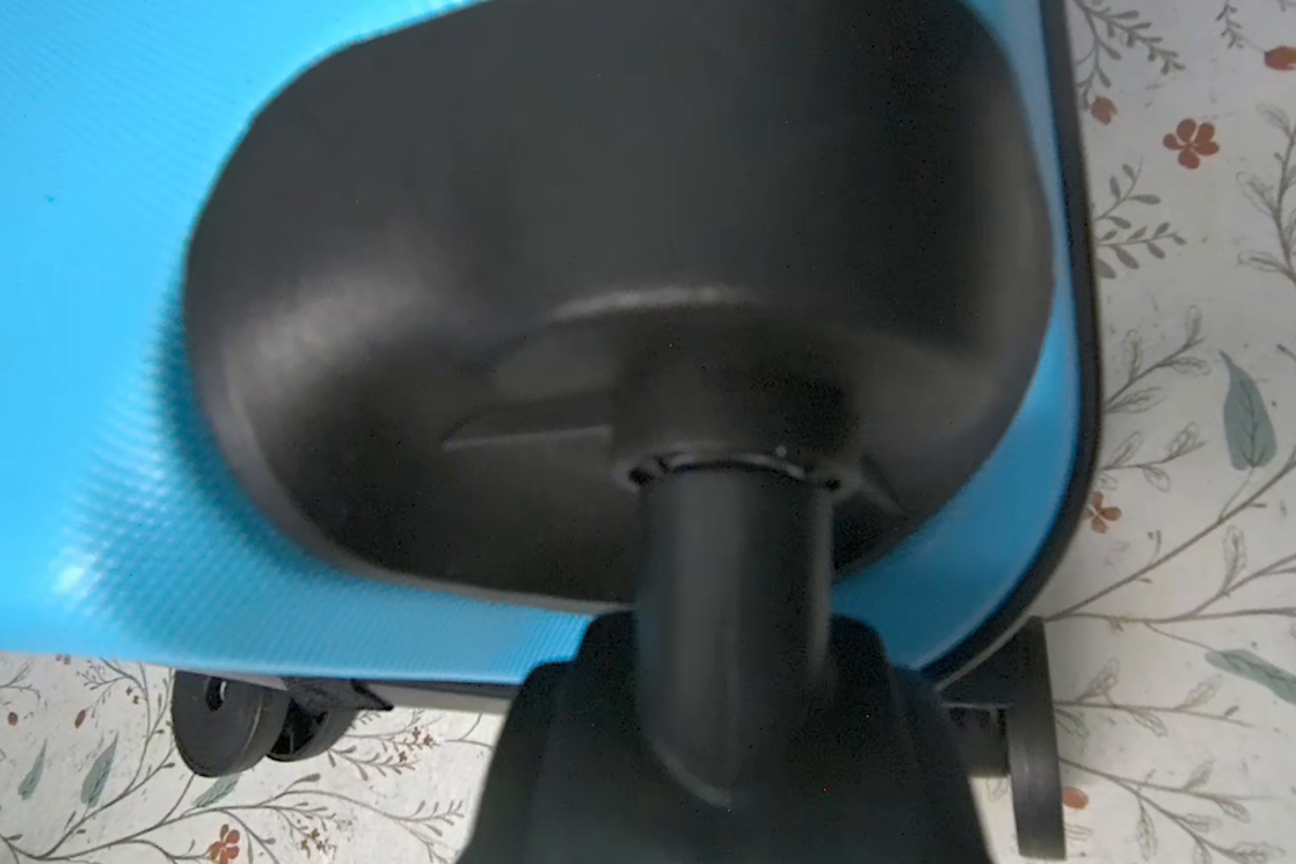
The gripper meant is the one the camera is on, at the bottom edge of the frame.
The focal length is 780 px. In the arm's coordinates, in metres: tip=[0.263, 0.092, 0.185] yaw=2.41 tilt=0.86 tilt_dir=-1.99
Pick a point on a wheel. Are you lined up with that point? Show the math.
Wheel: at (231, 712)
Where the gripper would land, going straight down: (906, 736)
Error right in the picture ≈ -0.243 m
Error up in the picture ≈ 0.007 m
Picture right, in the arm's axes = (cos(yaw), sin(yaw)) = (cos(2.41), sin(2.41)) = (-0.744, 0.668)
Picture up, in the arm's axes = (-sin(yaw), cos(yaw)) = (-0.668, -0.744)
Move = error right × picture right + error up × picture up = -0.243 × (-0.744, 0.668) + 0.007 × (-0.668, -0.744) = (0.176, -0.168) m
New position = tip + move = (0.263, 0.092) + (0.176, -0.168) = (0.439, -0.076) m
Distance to move = √(0.176² + (-0.168)²) = 0.243 m
Lined up (within 0.02 m)? 0.243 ≥ 0.02, so no
